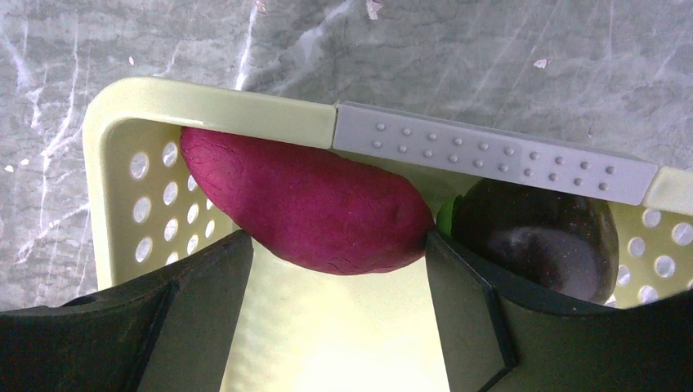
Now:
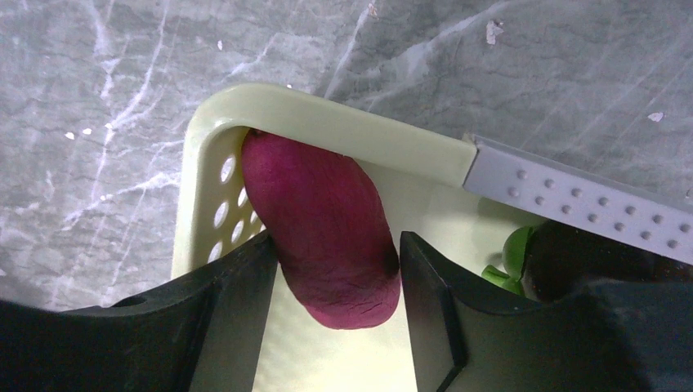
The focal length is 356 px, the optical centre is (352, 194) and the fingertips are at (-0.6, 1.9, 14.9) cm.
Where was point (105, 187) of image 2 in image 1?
[51, 213]
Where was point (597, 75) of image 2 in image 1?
[477, 33]
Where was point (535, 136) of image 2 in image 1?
[436, 99]
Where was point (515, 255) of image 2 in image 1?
[446, 212]
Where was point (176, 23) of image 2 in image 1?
[87, 46]
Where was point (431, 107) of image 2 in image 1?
[334, 87]
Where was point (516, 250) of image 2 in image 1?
[447, 208]
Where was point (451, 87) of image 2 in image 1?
[347, 66]
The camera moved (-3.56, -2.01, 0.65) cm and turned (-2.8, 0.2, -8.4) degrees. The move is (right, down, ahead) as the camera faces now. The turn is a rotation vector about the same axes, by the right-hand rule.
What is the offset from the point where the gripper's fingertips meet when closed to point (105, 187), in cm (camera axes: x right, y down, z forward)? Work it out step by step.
In image 1: (51, 213)
Lens distortion: small
Corrected for the turn = (51, 213) rotated by (2.8, -0.2, 8.4) degrees = (50, 151)
Shift in x = 50 - 105 = -55 px
Pixels from centre = 50 - 352 = -302 px
Depth = (focal length * move right - pixels from centre * move ahead) / shift = (356 * (-3.56) - (-302) * 0.65) / (-55) = (-1267.36 - (-196.3)) / (-55) = -1071.06 / (-55) = 19.5 cm
Right of the camera ~ -13.7 cm
Down from the camera ~ -0.4 cm
Offset = (right, down, depth) - fingertips = (-13.7, -0.4, 19.5) - (-0.6, 1.9, 14.9) = (-13.1, -2.3, 4.6) cm
If I closed now, would that point be between the fingertips? no
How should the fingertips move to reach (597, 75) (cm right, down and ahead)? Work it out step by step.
In image 1: (477, 33)
Lens distortion: small
Corrected for the turn = (477, 33) rotated by (2.8, -0.2, 8.4) degrees = (502, 32)
Shift in x = 502 - 597 = -95 px
Pixels from centre = 502 - 352 = 150 px
Depth = (focal length * move right - pixels from centre * move ahead) / shift = (356 * (-3.56) - 150 * 0.65) / (-95) = (-1267.36 - 97.5) / (-95) = -1364.86 / (-95) = 14.4 cm
Right of the camera ~ 10.1 cm
Down from the camera ~ -4.9 cm
Offset = (right, down, depth) - fingertips = (10.1, -4.9, 14.4) - (-0.6, 1.9, 14.9) = (10.7, -6.8, -0.5) cm
If I closed now, would that point be between the fingertips? no
